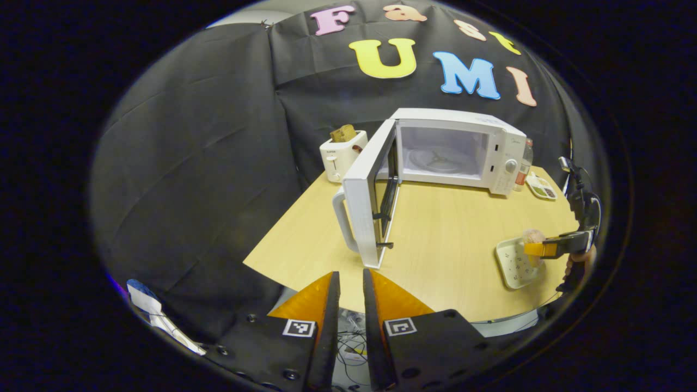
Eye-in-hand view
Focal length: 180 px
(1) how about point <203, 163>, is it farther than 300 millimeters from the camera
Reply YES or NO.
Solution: YES
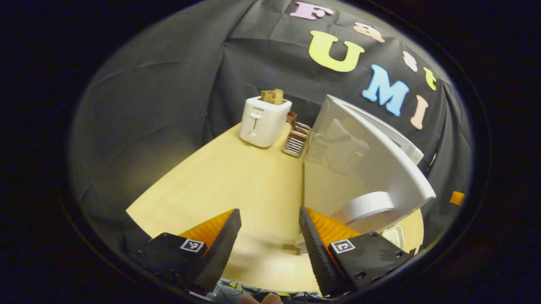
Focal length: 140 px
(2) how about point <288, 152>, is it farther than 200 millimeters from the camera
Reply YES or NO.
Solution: YES
